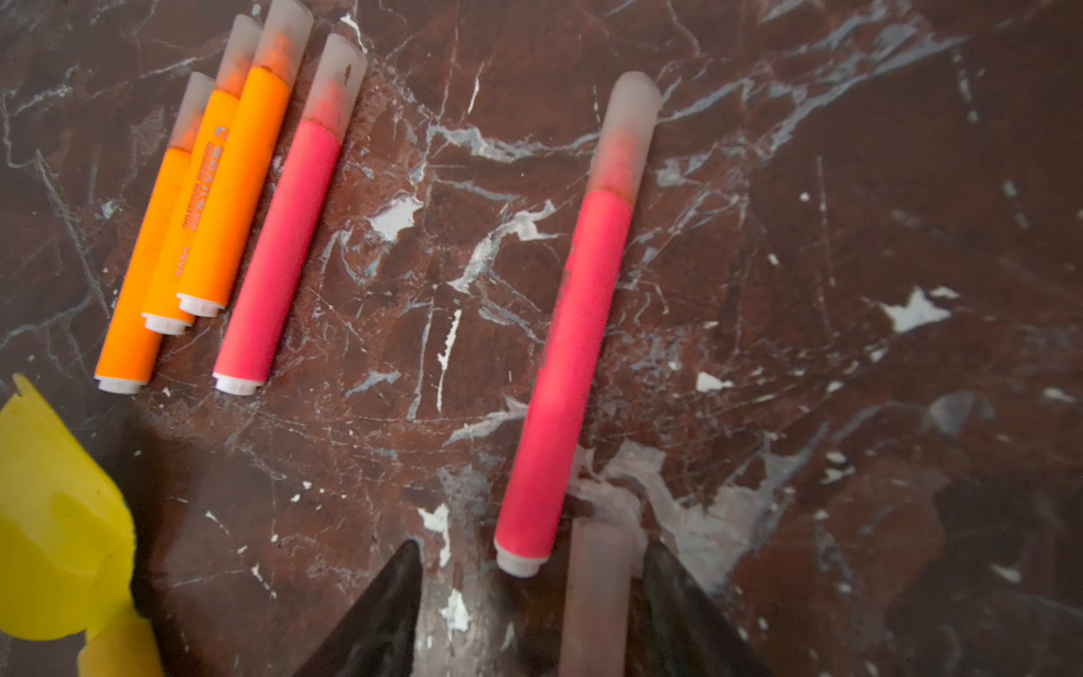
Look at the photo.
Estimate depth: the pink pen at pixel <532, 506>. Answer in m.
approximately 0.099 meters
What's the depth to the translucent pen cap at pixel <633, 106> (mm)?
approximately 108 millimeters
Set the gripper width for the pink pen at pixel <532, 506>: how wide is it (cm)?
approximately 1.4 centimeters
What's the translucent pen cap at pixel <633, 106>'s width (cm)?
approximately 1.4 centimeters
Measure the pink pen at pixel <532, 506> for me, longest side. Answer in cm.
approximately 13.5 centimeters
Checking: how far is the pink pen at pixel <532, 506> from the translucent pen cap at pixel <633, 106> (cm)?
approximately 10.7 centimeters
